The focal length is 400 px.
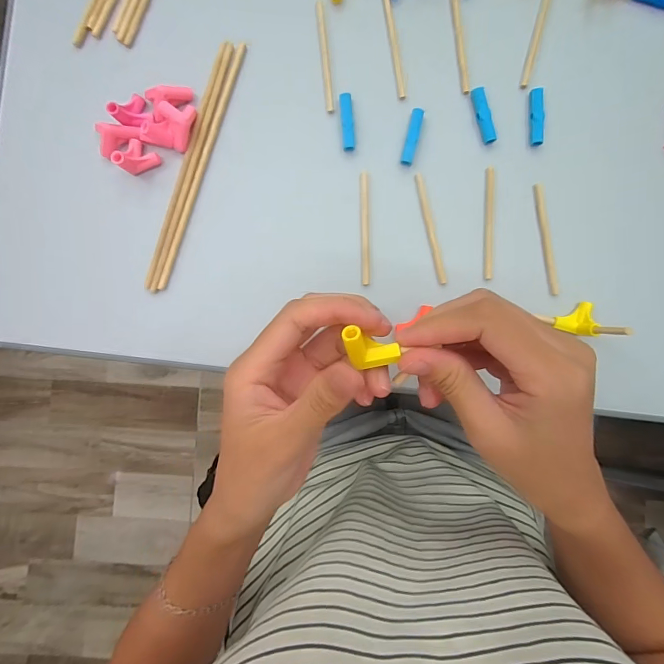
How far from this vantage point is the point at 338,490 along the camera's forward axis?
385mm

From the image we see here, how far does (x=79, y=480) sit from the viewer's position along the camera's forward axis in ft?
3.468

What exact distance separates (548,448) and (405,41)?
30.7 centimetres

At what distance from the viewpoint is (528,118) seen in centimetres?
29.8

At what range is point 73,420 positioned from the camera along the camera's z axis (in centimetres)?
104.9

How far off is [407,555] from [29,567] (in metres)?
1.207

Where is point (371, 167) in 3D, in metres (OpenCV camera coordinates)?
(0.031, -0.128, 0.305)

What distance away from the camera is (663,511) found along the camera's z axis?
922mm

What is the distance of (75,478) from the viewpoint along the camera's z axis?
105.4cm

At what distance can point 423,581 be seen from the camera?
251 millimetres

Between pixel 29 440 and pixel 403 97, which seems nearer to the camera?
pixel 403 97

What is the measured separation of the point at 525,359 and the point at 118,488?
1.115 meters

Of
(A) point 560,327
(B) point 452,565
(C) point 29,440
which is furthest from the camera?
(C) point 29,440

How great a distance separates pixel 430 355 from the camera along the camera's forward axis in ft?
0.616

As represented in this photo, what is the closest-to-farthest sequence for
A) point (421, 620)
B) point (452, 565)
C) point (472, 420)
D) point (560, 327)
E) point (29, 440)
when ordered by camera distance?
point (472, 420) → point (421, 620) → point (452, 565) → point (560, 327) → point (29, 440)

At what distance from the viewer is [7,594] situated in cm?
108.7

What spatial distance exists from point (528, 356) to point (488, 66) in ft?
0.846

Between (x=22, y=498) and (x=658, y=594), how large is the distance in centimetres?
127.3

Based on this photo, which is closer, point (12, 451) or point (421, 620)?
point (421, 620)

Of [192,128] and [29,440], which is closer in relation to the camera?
[192,128]

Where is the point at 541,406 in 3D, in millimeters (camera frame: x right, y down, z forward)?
(90, 31, 169)

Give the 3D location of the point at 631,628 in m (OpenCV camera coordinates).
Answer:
(0.197, 0.193, 0.264)

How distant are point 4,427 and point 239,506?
116.2 centimetres
